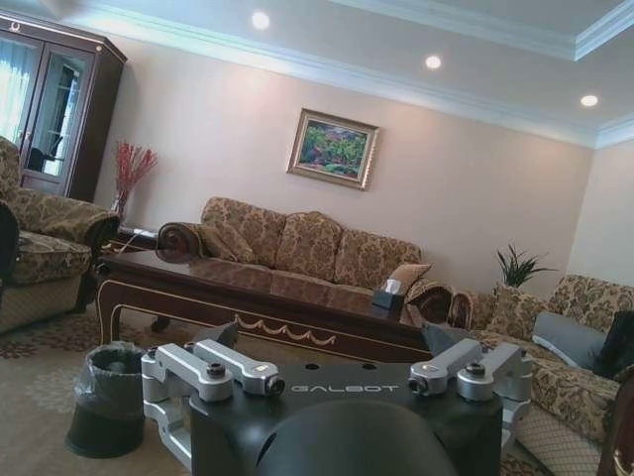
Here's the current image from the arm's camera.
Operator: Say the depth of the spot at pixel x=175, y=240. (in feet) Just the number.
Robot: 9.6
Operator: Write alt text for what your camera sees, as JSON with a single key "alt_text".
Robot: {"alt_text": "A tilted view of a living room with patterned sofas, a dark coffee table and a framed painting on the wall, with a robot gripper in the foreground."}
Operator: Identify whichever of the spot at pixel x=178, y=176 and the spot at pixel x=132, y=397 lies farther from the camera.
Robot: spot at pixel x=178, y=176
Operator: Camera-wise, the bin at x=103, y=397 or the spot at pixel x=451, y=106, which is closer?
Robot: bin at x=103, y=397
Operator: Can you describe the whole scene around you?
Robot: I'm in a formal living room with floral-patterned seating arranged around a long, dark coffee table. A framed colorful picture hangs on the pale wall, and there is a dark cabinet with glass doors at the left. My gripper is in the foreground, and the view is tilted.
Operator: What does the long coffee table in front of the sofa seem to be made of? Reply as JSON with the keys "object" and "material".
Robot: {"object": "coffee table", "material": "wood"}
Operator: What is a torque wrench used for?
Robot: Tightening bolts to a set torque
